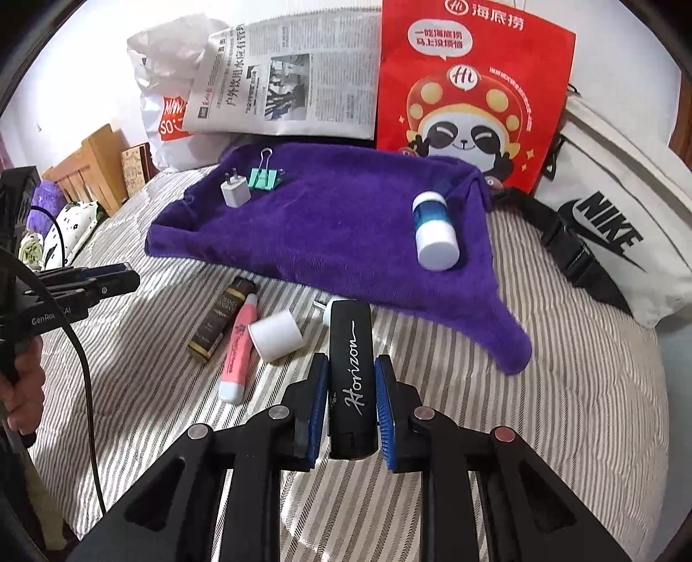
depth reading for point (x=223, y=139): 35.0 centimeters
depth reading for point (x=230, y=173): 30.8 centimeters
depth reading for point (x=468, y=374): 17.1 centimeters
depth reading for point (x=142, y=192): 35.9 centimeters
